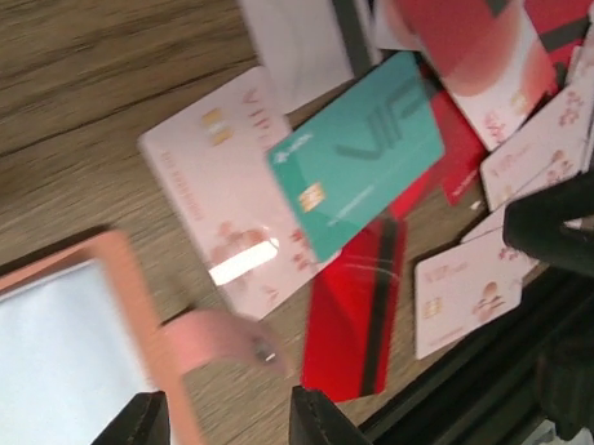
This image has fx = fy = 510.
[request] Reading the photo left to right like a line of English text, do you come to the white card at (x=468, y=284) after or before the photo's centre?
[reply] after
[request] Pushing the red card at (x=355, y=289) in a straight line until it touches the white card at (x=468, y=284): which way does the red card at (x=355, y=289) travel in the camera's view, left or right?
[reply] right
